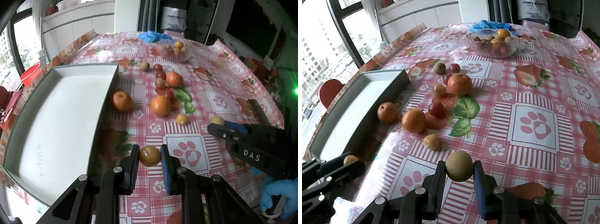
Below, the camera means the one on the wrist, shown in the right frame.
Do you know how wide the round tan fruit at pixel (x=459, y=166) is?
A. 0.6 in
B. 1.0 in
B
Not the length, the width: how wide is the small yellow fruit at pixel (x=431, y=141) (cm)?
2.1 cm.
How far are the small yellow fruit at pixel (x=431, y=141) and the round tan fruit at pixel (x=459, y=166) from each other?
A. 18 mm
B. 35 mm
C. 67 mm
C
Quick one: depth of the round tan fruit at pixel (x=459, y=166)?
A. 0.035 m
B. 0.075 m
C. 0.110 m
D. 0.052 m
C
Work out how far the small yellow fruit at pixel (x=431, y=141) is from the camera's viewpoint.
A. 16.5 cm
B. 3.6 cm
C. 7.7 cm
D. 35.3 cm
A
